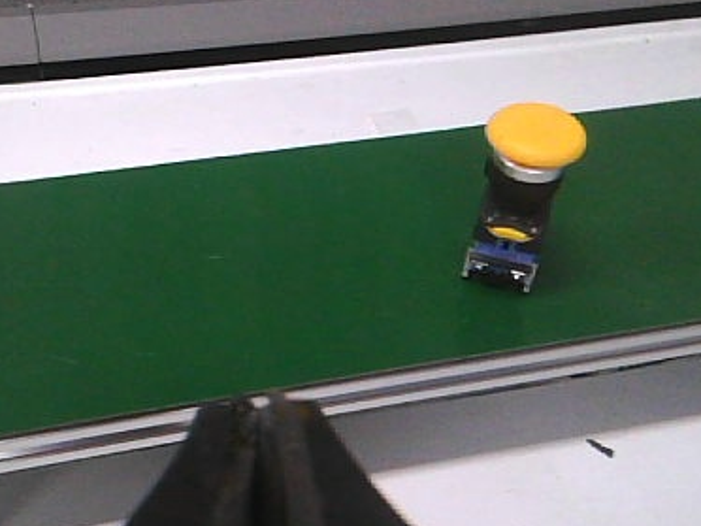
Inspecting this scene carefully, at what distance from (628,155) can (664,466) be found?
156 millimetres

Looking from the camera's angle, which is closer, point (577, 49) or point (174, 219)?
point (174, 219)

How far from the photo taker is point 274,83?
25.20 inches

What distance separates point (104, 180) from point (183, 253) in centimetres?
6.6

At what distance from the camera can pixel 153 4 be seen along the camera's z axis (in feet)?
2.003

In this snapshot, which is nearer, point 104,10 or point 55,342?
point 55,342

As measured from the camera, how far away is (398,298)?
1.326 feet

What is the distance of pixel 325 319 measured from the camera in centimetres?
39.2

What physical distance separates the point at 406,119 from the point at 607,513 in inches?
11.68

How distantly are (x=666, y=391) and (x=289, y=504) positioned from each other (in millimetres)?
423

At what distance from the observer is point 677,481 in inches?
17.27

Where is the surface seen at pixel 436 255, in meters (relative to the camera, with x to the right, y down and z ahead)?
(0.039, -0.003, 0.427)

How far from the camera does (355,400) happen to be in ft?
1.231

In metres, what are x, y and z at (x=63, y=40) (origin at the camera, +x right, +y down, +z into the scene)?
(-0.193, -0.150, 0.610)

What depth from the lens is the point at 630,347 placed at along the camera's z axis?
405 mm

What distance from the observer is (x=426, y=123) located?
2.050ft

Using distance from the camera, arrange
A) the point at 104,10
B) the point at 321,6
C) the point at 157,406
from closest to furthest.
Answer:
the point at 157,406 < the point at 104,10 < the point at 321,6

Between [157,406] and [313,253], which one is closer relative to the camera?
[157,406]

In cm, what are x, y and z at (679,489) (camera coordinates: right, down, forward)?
(14.5, 10.1, 43.5)

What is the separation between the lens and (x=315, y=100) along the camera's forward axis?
630mm

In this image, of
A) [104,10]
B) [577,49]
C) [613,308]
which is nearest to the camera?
[613,308]

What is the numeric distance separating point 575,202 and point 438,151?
0.072 m

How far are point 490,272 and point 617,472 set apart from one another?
4.41 inches
